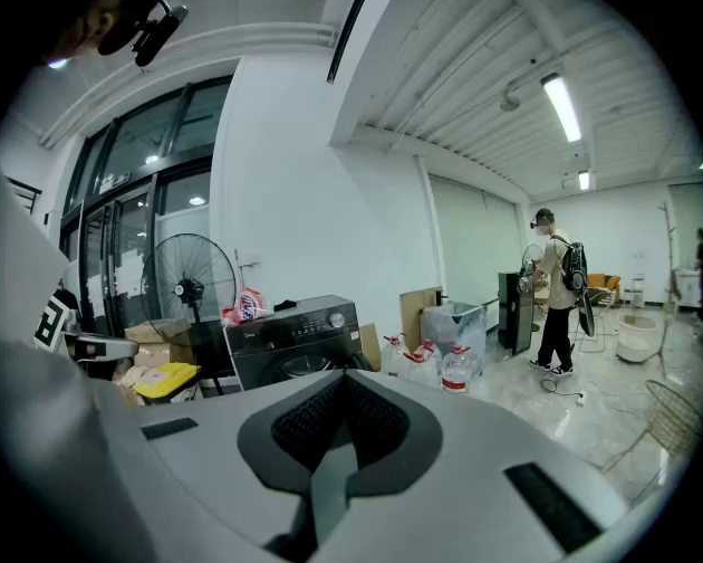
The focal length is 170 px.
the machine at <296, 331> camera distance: 0.7 metres.
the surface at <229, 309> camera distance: 0.6 metres.
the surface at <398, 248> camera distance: 1.8 metres.
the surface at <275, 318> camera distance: 0.7 metres.
